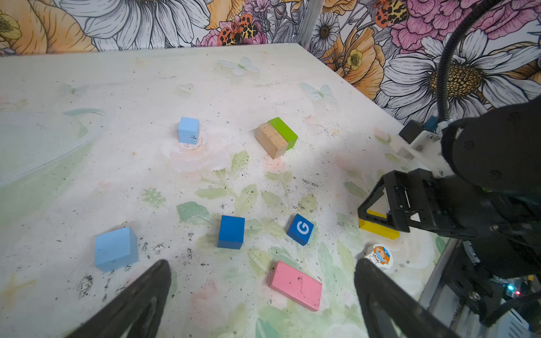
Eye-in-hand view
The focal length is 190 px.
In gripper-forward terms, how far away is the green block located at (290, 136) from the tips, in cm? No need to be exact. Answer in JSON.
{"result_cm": 28}
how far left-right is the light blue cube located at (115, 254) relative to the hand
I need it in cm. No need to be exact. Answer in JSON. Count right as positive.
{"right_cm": -15}
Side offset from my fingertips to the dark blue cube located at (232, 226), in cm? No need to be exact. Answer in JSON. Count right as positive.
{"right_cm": -4}
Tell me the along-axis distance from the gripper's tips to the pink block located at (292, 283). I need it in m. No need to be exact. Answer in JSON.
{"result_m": 0.08}
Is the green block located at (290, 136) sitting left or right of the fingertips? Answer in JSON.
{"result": "right"}
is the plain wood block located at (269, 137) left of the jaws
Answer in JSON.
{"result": false}
